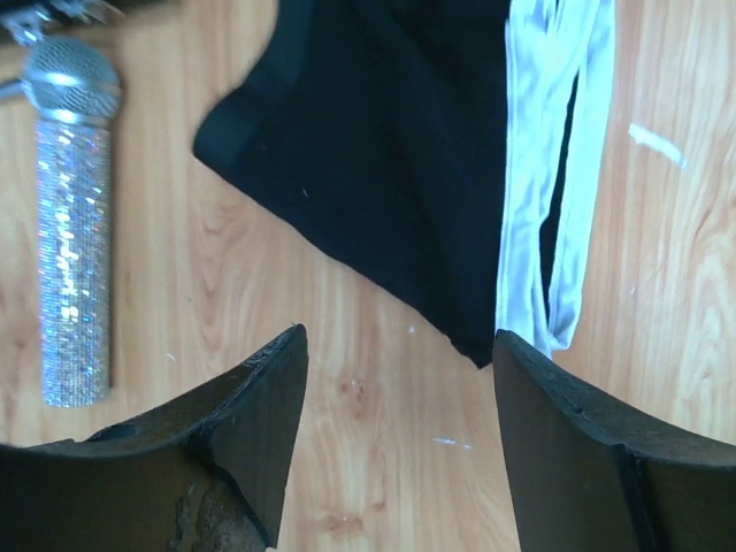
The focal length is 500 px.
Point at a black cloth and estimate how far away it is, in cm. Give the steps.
Position in the image: (357, 135)
Opposite edges: (212, 168), (502, 183)
Size in pixels = √((502 - 212)² + (183 - 168)²) = 290 px
Physical size ≈ 16.9 cm
Distance from the camera = focal length · physical size / size in pixels = 500 · 16.9 / 290 = 29.1 cm
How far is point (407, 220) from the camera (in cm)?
26.6
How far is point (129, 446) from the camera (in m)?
0.064
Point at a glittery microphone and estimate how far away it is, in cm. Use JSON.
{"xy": [71, 86], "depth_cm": 28.6}
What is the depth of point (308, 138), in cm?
27.9
